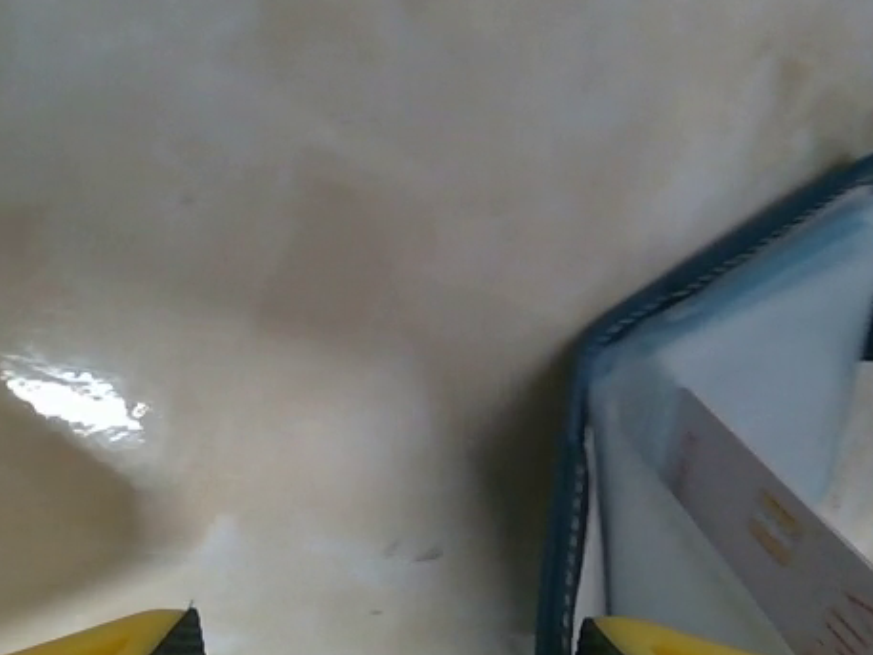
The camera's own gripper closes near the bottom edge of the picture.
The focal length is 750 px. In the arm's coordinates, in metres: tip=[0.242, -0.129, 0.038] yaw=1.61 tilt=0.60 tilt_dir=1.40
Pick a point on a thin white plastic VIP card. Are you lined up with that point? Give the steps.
Thin white plastic VIP card: at (849, 627)
Where the gripper would land if it went straight down: (290, 525)
Gap right in the picture ~ 0.064 m
Gap up in the picture ~ -0.012 m
Picture right, in the arm's axes = (cos(yaw), sin(yaw)) = (cos(1.61), sin(1.61)) = (-0.039, 0.999)
Picture up, in the arm's axes = (-sin(yaw), cos(yaw)) = (-0.999, -0.039)
Move = gap right * picture right + gap up * picture up = 0.064 * (-0.039, 0.999) + (-0.012) * (-0.999, -0.039) = (0.009, 0.064) m
Target = tip + move = (0.242, -0.129) + (0.009, 0.064) = (0.251, -0.065) m
Distance to move = sqrt(0.009**2 + 0.064**2) = 0.065 m
Lined up (within 0.02 m)? 0.065 >= 0.02, so no
